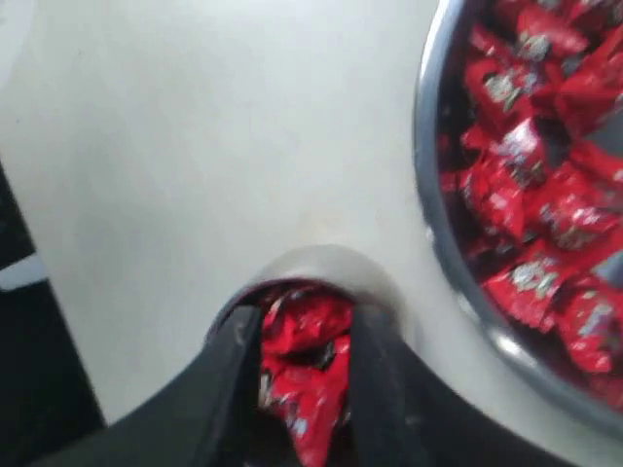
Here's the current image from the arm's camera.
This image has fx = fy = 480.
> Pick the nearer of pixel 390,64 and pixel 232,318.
Pixel 232,318 sits closer.
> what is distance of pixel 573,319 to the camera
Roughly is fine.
182 mm.
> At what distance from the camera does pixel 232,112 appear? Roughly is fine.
About 237 mm from the camera.
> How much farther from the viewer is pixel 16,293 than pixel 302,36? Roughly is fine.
Around 211 mm, I think.
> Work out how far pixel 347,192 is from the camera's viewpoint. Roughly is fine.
About 226 mm from the camera.
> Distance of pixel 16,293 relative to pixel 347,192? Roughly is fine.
364 mm
